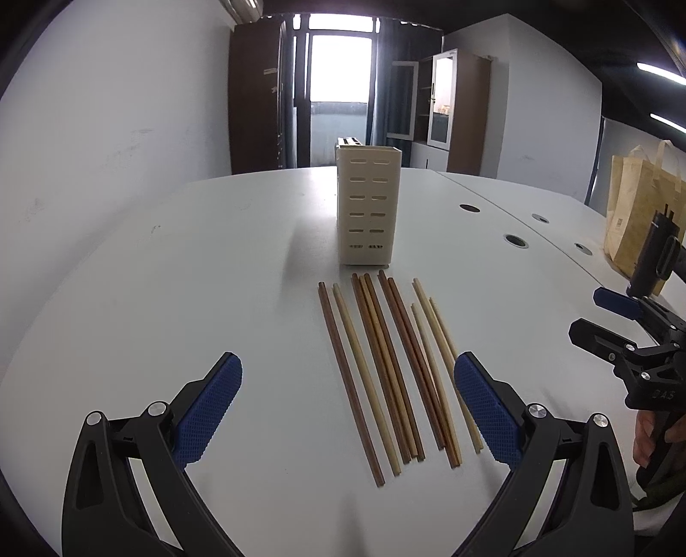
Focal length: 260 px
Prompt: what depth is the spot at <210, 214> at
Round it.
Response: Estimated at 52 cm.

Prompt: At which pixel can you see the cream slotted plastic holder, and how far away, in centimetres?
Response: <368, 205>, 31 cm

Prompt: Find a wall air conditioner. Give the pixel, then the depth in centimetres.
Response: This photo doesn't show any wall air conditioner.

Prompt: How far away from the viewer does the spot at <398, 98> sit? Round it.
Response: The camera is 242 cm from the spot at <398, 98>.

